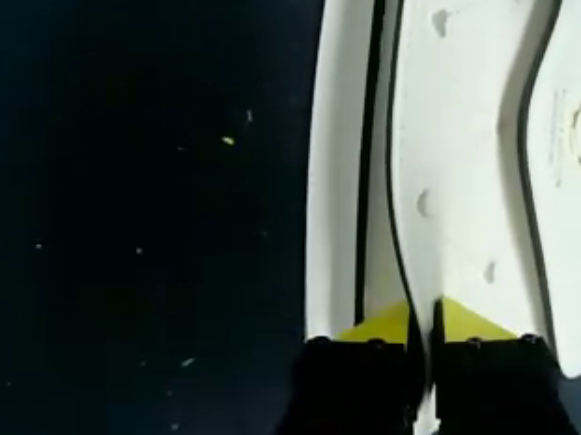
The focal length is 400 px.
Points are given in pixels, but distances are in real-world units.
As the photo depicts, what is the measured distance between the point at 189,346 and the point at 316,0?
0.12 metres

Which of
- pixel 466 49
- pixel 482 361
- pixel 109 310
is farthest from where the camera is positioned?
pixel 109 310

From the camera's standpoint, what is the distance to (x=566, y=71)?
0.347ft

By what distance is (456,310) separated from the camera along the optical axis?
0.09 metres

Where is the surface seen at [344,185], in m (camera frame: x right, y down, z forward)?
(0.018, -0.011, 0.134)

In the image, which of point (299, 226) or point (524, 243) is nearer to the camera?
point (524, 243)

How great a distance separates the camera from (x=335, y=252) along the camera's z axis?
0.14 m

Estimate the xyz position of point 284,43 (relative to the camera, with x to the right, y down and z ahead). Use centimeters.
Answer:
(-0.4, -5.6, 12.3)

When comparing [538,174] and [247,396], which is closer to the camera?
[538,174]

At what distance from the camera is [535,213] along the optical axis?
0.11m

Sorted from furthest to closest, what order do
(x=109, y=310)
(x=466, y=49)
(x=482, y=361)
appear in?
(x=109, y=310) → (x=466, y=49) → (x=482, y=361)

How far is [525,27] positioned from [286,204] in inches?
3.92

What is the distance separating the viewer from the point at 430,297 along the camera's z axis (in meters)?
0.10

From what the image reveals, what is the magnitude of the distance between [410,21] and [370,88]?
4.7 centimetres

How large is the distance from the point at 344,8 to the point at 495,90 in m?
0.06

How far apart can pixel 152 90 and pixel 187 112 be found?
0.045ft

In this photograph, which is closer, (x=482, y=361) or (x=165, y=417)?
(x=482, y=361)

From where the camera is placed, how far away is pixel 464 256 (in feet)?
0.33

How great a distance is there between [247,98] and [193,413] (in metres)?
0.11

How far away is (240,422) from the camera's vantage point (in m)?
0.13

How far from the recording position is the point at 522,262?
4.37 inches

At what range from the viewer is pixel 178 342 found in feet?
0.41

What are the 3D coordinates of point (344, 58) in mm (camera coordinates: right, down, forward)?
(17, -54, 127)
